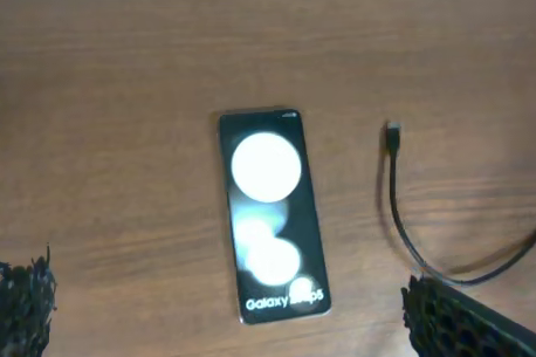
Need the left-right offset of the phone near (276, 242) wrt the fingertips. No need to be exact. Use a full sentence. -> Compared with the fingertips, the phone near (276, 242) sits off to the side by 0.03 metres right.
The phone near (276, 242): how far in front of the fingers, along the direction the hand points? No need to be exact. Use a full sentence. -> The forward distance from the fingertips along the approach axis to the phone near (276, 242) is 0.17 metres.
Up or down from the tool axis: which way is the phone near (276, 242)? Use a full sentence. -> In the gripper's own frame, the vertical direction toward the phone near (276, 242) is down.
